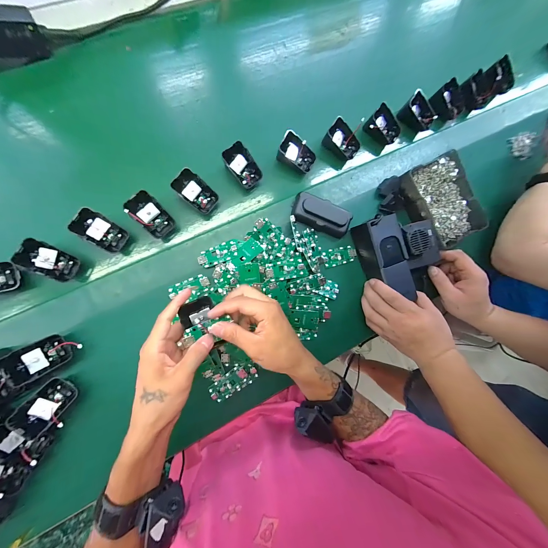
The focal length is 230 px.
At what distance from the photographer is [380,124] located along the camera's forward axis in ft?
1.460

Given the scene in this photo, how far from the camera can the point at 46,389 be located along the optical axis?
0.317 m

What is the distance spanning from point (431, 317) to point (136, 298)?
18.65 inches

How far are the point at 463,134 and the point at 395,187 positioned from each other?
215 mm

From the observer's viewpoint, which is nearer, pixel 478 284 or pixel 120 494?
pixel 120 494

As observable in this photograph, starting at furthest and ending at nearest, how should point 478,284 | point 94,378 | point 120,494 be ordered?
point 478,284 > point 94,378 > point 120,494

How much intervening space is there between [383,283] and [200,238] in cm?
31.4

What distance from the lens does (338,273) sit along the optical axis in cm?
42.5

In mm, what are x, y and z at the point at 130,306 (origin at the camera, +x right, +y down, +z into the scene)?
(-230, 52, 370)

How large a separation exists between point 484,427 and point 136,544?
1.389 ft

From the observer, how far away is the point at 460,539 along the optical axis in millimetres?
184

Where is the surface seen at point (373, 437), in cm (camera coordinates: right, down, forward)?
(14.1, 23.3, 32.9)

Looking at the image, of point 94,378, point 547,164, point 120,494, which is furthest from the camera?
point 547,164

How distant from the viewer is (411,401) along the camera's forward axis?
76.7 centimetres

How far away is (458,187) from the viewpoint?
445 millimetres

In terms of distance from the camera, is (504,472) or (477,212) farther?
(477,212)

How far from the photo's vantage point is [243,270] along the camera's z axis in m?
0.367

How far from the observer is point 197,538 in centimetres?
22.2

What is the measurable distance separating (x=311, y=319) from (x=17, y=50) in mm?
633

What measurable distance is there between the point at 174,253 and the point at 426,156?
0.521 meters

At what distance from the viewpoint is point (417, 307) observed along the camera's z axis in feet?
1.192

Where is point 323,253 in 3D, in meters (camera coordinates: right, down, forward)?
(0.090, -0.036, 0.420)

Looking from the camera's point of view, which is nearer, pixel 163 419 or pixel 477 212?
pixel 163 419
